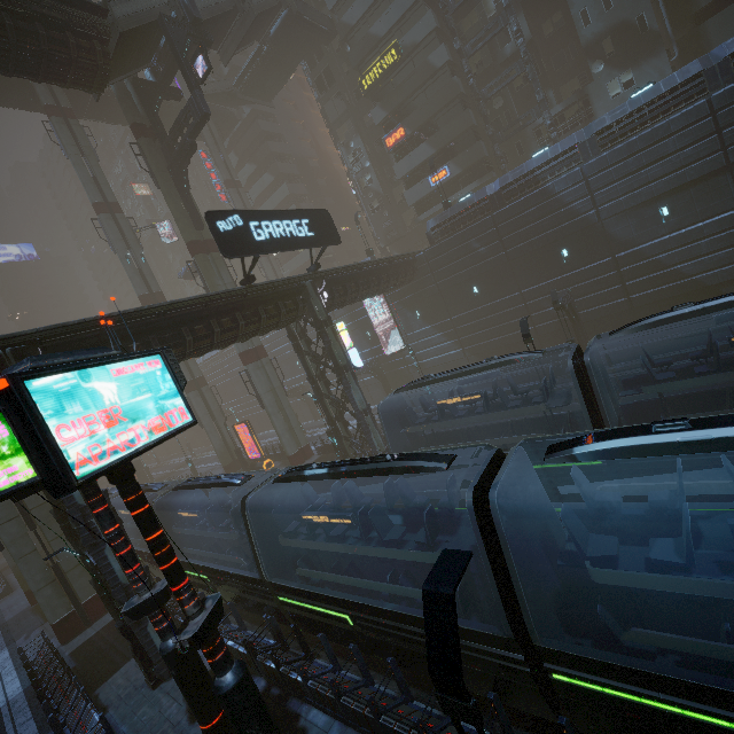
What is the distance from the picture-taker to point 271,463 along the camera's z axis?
3234cm

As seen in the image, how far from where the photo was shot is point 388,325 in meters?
35.3

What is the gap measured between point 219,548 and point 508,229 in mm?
26392

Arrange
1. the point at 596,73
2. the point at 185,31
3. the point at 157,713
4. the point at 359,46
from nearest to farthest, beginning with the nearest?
the point at 157,713 → the point at 185,31 → the point at 596,73 → the point at 359,46

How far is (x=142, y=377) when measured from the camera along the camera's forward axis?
6.00 meters

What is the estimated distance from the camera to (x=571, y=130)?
32.4 metres

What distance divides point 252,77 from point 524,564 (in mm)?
51682

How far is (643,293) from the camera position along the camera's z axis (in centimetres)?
2327

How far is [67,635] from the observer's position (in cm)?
1772

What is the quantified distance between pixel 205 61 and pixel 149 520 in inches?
1118

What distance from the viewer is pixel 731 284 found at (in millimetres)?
21031

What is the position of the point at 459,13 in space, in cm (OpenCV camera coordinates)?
(858, -3290, 3412)

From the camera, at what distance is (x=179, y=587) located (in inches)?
227

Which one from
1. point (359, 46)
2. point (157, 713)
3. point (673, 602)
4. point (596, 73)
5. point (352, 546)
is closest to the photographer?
point (673, 602)

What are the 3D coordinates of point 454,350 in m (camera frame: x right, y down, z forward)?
(7.69, -1.46, 32.19)

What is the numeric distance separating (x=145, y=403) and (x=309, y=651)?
9.19 meters

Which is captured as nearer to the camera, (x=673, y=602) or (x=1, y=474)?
(x=1, y=474)

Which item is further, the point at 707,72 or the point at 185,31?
the point at 185,31

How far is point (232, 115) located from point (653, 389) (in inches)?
2305

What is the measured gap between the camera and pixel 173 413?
20.8 feet

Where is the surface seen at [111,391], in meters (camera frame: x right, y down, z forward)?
(-3.72, 0.36, 5.35)

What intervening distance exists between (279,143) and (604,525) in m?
59.2

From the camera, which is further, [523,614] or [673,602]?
[673,602]
